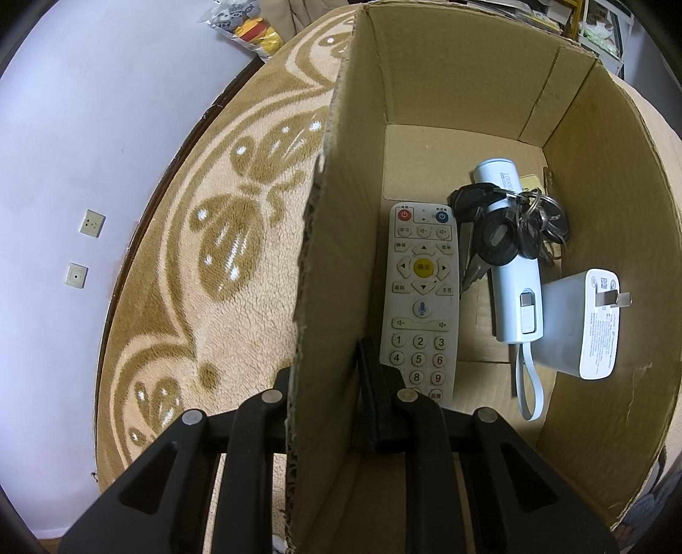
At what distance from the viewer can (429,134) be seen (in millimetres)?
167

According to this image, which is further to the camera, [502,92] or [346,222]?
[502,92]

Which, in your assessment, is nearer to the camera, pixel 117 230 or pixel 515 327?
pixel 515 327

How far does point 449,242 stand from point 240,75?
3.912 feet

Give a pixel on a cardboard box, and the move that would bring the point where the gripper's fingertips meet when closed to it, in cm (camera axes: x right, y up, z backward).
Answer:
(448, 77), offset (6.8, 15.8, 1.5)

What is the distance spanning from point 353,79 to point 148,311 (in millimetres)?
280

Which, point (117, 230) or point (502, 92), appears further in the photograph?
point (117, 230)

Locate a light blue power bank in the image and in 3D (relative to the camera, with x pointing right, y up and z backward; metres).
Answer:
(514, 273), at (0.094, 0.003, -0.118)

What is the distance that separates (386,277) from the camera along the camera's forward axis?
143mm

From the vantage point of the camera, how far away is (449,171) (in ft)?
0.520

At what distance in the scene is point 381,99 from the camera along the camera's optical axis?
5.21 inches

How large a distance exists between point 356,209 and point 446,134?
129 millimetres

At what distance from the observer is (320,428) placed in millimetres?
77

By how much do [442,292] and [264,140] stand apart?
21.2 cm

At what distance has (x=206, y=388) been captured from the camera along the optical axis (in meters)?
0.181

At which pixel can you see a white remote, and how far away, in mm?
(420,294), 137 mm

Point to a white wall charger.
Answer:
[584,328]

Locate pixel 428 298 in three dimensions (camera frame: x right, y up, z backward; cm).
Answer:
(4.9, -1.1, -13.5)

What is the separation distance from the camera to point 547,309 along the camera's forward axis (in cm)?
10.8

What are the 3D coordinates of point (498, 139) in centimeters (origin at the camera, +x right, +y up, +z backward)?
(12.4, 10.6, -15.3)

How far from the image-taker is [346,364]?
104 millimetres
